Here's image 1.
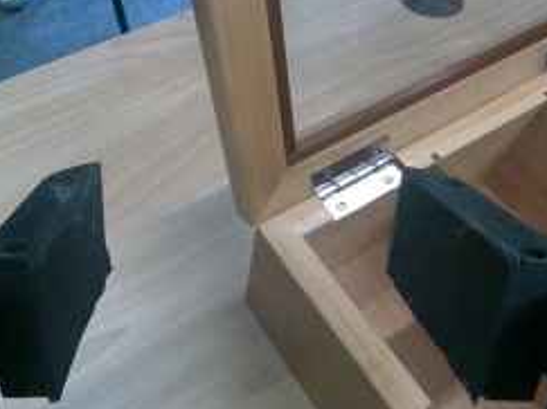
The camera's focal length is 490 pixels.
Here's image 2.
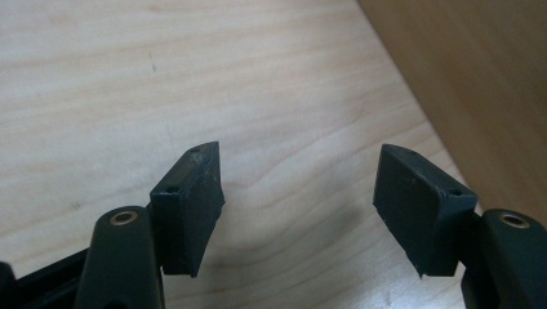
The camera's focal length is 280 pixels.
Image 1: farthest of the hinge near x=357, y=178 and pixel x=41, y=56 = pixel x=41, y=56
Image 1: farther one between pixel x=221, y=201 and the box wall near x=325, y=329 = pixel x=221, y=201
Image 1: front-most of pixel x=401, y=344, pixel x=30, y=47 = pixel x=401, y=344
